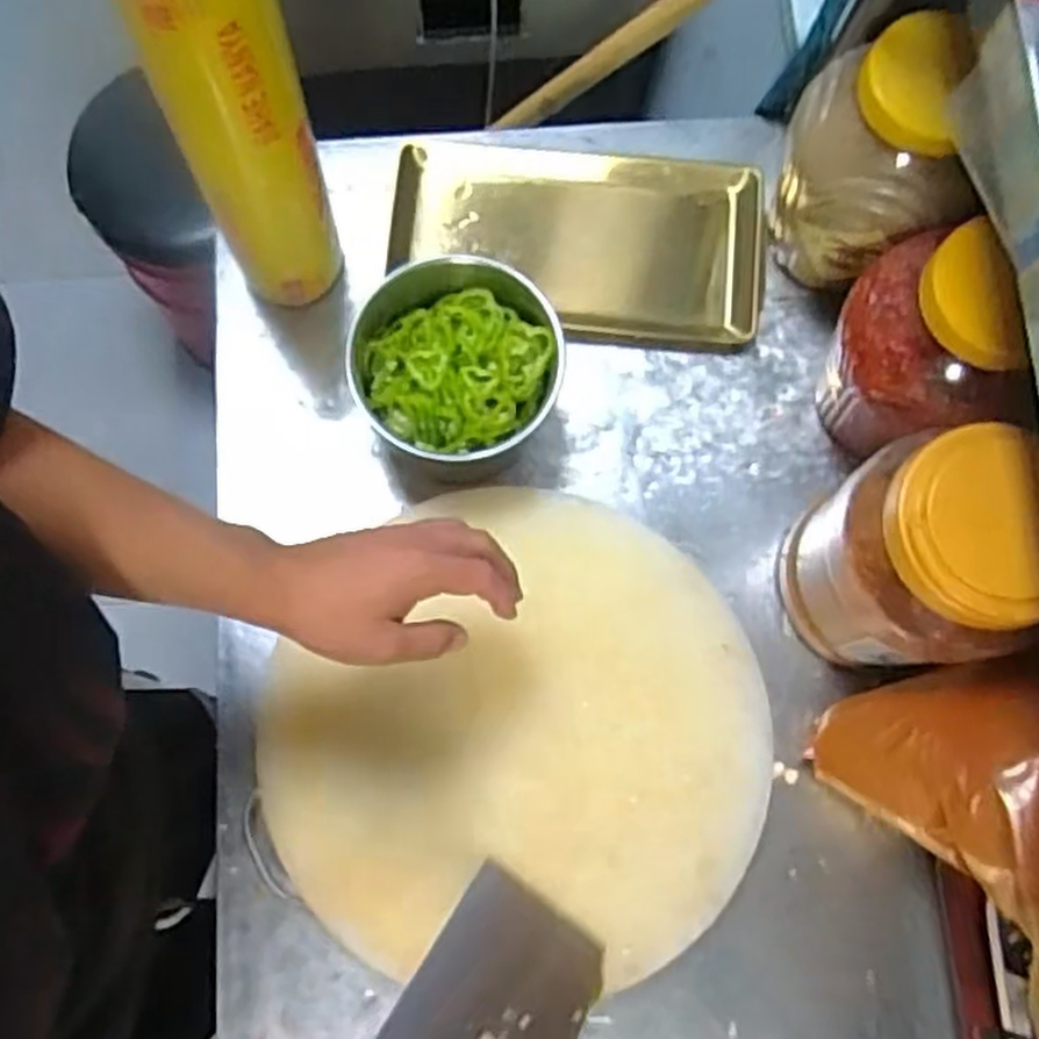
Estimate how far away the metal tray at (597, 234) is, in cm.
81.0
